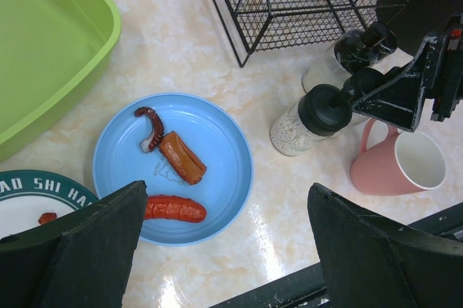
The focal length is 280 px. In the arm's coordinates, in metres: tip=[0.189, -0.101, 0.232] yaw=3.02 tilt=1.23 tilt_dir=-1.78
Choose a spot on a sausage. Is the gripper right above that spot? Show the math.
Sausage: pixel (175, 208)
Spot straight below the gripper: (182, 226)
Offset right in the image ~ -0.011 m
Offset up in the image ~ 0.019 m
Image right, in the arm's axes = (cos(yaw), sin(yaw)) = (cos(3.02), sin(3.02)) = (-0.993, 0.121)
Image up, in the arm's axes = (-sin(yaw), cos(yaw)) = (-0.121, -0.993)
Move = offset right * image right + offset up * image up = -0.011 * (-0.993, 0.121) + 0.019 * (-0.121, -0.993) = (0.009, -0.020) m
New position = tip + move = (0.189, -0.101) + (0.009, -0.020) = (0.198, -0.121) m
Distance to move = sqrt(0.009**2 + (-0.020)**2) = 0.022 m
Lined up (within 0.02 m)? 0.022 >= 0.02, so no
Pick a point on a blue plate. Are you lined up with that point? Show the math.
Blue plate: pixel (207, 128)
Spot straight below the gripper: (182, 226)
Offset right in the image ~ 0.028 m
Offset up in the image ~ 0.135 m
Image right, in the arm's axes = (cos(yaw), sin(yaw)) = (cos(3.02), sin(3.02)) = (-0.993, 0.121)
Image up, in the arm's axes = (-sin(yaw), cos(yaw)) = (-0.121, -0.993)
Move = offset right * image right + offset up * image up = 0.028 * (-0.993, 0.121) + 0.135 * (-0.121, -0.993) = (-0.044, -0.131) m
New position = tip + move = (0.189, -0.101) + (-0.044, -0.131) = (0.145, -0.232) m
Distance to move = sqrt((-0.044)**2 + (-0.131)**2) = 0.138 m
Lined up (within 0.02 m)? 0.138 >= 0.02, so no
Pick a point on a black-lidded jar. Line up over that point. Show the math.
Black-lidded jar: pixel (313, 120)
Spot straight below the gripper: (182, 226)
Offset right in the image ~ 0.138 m
Offset up in the image ~ 0.117 m
Image right, in the arm's axes = (cos(yaw), sin(yaw)) = (cos(3.02), sin(3.02)) = (-0.993, 0.121)
Image up, in the arm's axes = (-sin(yaw), cos(yaw)) = (-0.121, -0.993)
Move = offset right * image right + offset up * image up = 0.138 * (-0.993, 0.121) + 0.117 * (-0.121, -0.993) = (-0.151, -0.099) m
New position = tip + move = (0.189, -0.101) + (-0.151, -0.099) = (0.038, -0.200) m
Distance to move = sqrt((-0.151)**2 + (-0.099)**2) = 0.181 m
Already lined up (within 0.02 m)? 0.181 >= 0.02, so no
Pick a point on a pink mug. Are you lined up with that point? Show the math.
Pink mug: pixel (400, 168)
Spot straight below the gripper: (182, 226)
Offset right in the image ~ 0.256 m
Offset up in the image ~ 0.067 m
Image right, in the arm's axes = (cos(yaw), sin(yaw)) = (cos(3.02), sin(3.02)) = (-0.993, 0.121)
Image up, in the arm's axes = (-sin(yaw), cos(yaw)) = (-0.121, -0.993)
Move = offset right * image right + offset up * image up = 0.256 * (-0.993, 0.121) + 0.067 * (-0.121, -0.993) = (-0.262, -0.036) m
New position = tip + move = (0.189, -0.101) + (-0.262, -0.036) = (-0.073, -0.137) m
Distance to move = sqrt((-0.262)**2 + (-0.036)**2) = 0.264 m
Lined up (within 0.02 m)? 0.264 >= 0.02, so no
